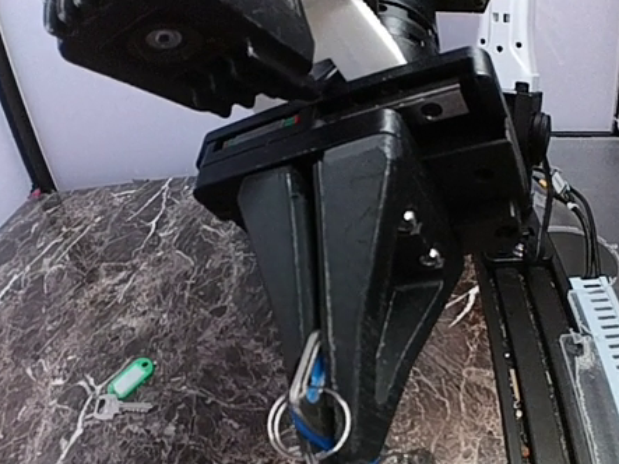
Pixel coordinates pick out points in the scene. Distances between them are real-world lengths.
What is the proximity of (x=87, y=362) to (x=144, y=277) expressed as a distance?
125mm

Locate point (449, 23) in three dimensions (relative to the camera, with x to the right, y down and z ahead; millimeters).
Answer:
(191, -289, 601)

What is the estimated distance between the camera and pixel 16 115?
74.4cm

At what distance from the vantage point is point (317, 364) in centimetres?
11.2

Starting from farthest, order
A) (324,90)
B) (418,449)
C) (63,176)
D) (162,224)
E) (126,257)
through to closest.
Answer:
(63,176) → (162,224) → (126,257) → (418,449) → (324,90)

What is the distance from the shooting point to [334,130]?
126mm

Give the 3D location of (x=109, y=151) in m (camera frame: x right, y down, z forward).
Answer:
(-0.354, -0.145, 0.796)

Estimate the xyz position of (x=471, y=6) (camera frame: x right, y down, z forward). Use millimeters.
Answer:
(79, -111, 208)

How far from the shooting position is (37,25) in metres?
0.670

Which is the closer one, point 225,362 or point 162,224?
point 225,362

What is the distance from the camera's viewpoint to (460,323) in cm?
38.3

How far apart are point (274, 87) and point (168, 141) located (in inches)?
28.14

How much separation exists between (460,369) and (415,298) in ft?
0.772

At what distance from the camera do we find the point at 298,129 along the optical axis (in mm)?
135

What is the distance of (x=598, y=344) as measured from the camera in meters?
0.330

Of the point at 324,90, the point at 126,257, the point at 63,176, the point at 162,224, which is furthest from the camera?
the point at 63,176

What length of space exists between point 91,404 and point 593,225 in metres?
0.515

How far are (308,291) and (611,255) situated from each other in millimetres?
424

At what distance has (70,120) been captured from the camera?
0.768 metres

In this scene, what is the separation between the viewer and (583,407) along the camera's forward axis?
0.285m

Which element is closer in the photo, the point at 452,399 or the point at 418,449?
the point at 418,449

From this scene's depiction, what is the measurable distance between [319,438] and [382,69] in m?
0.101

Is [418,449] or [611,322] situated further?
[611,322]
